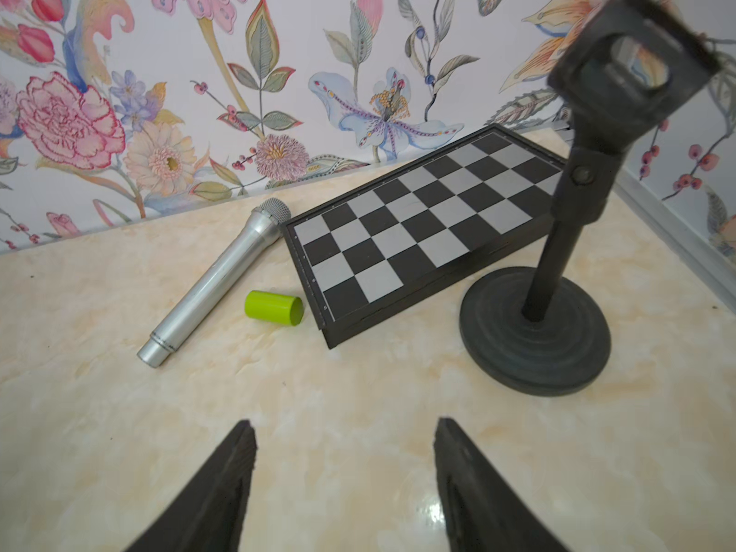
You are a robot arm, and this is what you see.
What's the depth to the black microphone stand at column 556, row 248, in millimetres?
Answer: It's 213 mm away.
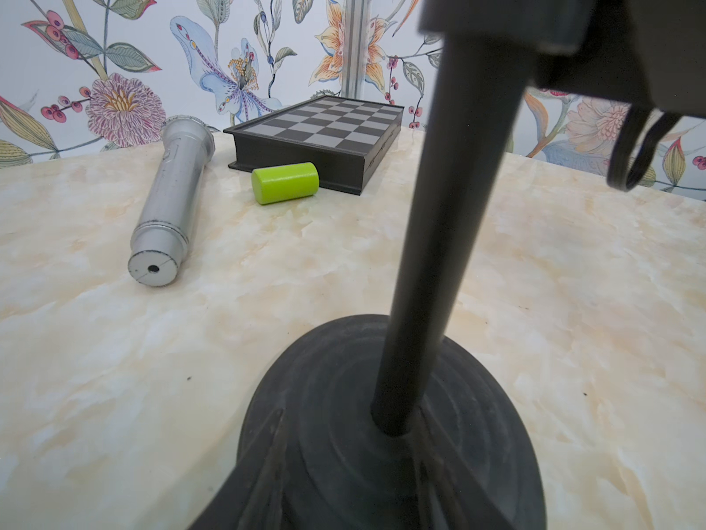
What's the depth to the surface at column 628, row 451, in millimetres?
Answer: It's 131 mm away.
